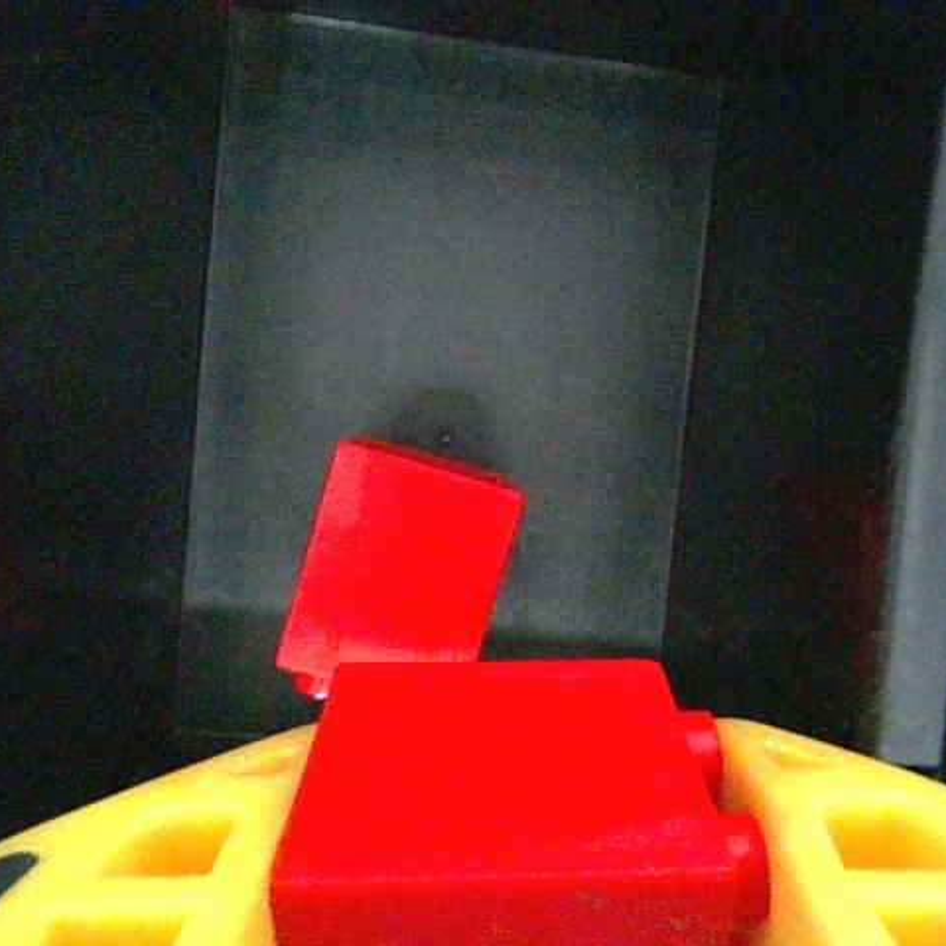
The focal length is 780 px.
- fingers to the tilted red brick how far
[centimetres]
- 4.4 centimeters, roughly.
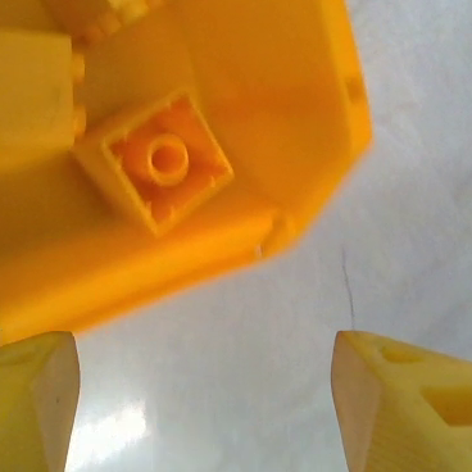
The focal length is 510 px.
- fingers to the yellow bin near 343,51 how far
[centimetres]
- 8.7 centimeters, roughly.
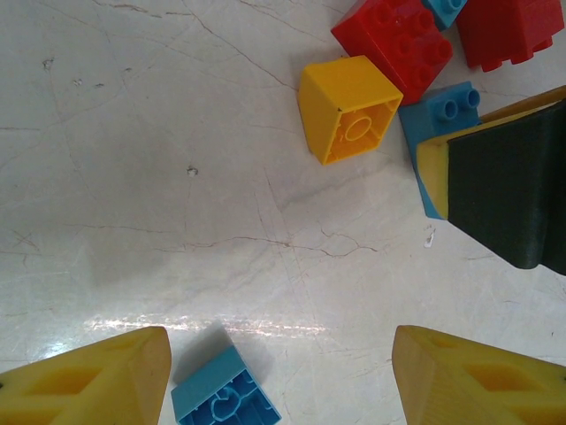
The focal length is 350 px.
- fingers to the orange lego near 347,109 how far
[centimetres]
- 8.7 centimeters, roughly.
